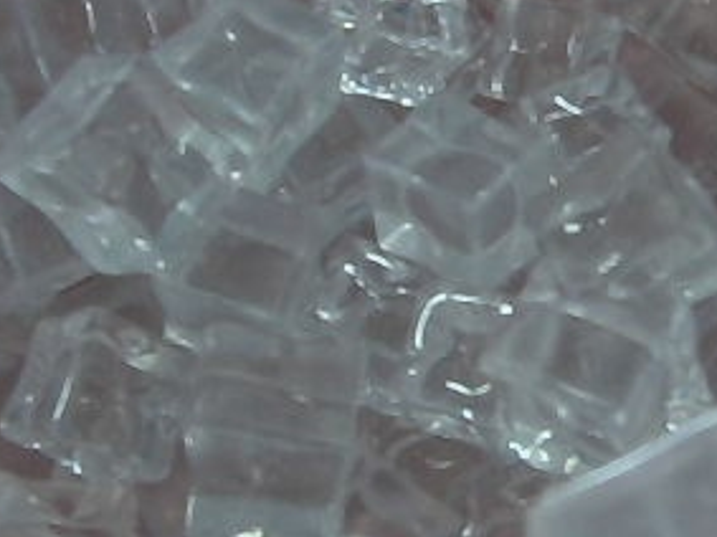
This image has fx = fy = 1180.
> Give me the difference in range between the spot at pixel [705, 59] and the spot at pixel [715, 485], the first being farther. [centimetres] A rough figure will do.
9
